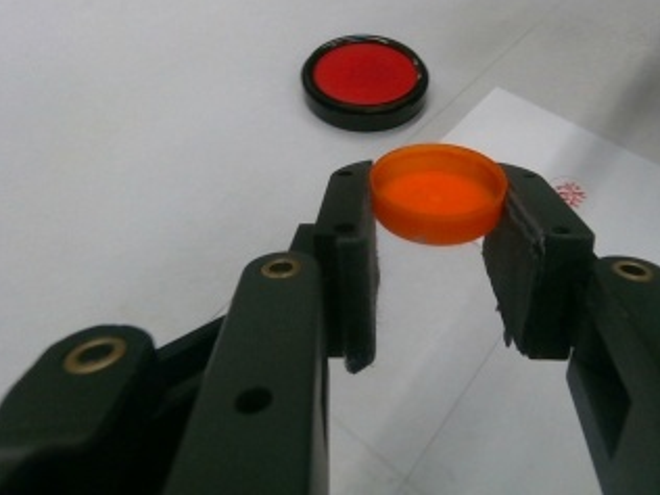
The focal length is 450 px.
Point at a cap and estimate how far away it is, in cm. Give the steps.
Location: (366, 74)
Endpoints: (303, 83), (427, 83)
Apparent size = 427 - 303 = 124 px
Real size: about 6.4 cm
Distance from the camera = focal length * real size / apparent size = 450 * 6.4 / 124 = 23.2 cm
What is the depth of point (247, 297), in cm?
7.0
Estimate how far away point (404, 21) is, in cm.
29.5
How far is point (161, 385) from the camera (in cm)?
6.6
